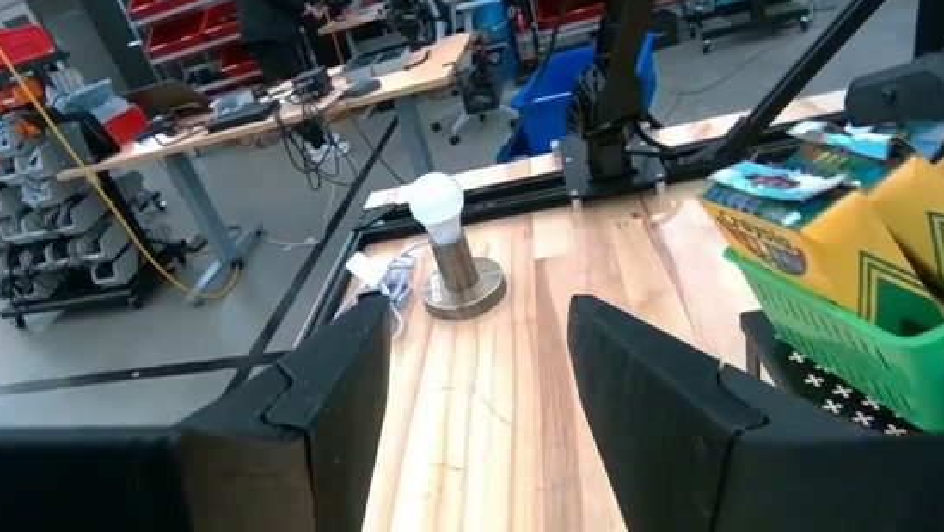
> How far must you still advance to be level with the green bin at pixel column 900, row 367?
a: 4.5 centimetres b: 2.4 centimetres c: 8.7 centimetres
c
> Which way, up or down in the wrist camera picture, should the jaws move so they point straight at the green bin?
a: up b: down
b
> How far must I translate sideways so my jaws align with the green bin?
a: left: 17.2 centimetres b: right: 17.2 centimetres
b
